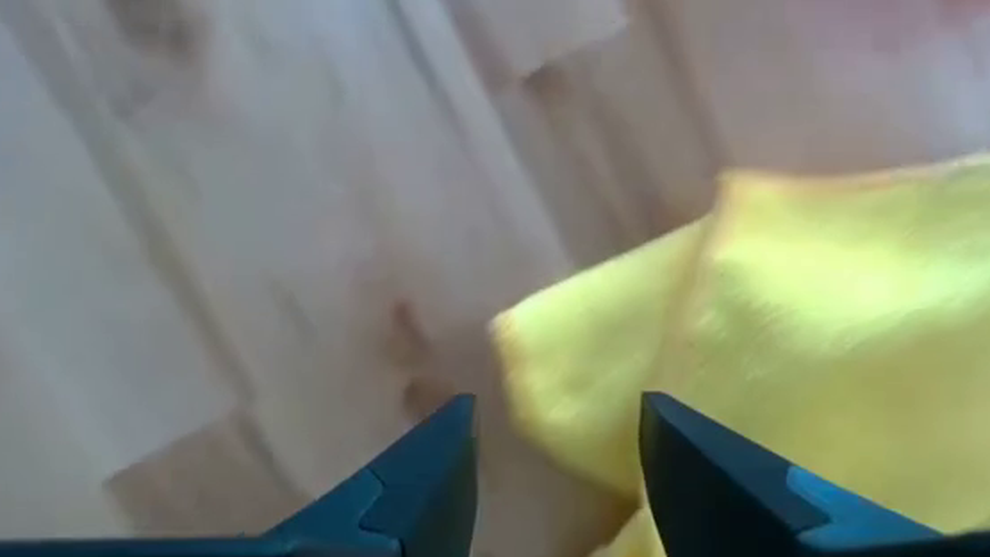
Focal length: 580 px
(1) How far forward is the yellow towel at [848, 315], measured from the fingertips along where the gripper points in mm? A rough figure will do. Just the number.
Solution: 34
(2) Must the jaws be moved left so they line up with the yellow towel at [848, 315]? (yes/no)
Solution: No
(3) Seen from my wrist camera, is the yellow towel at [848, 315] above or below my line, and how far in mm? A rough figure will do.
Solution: up 8
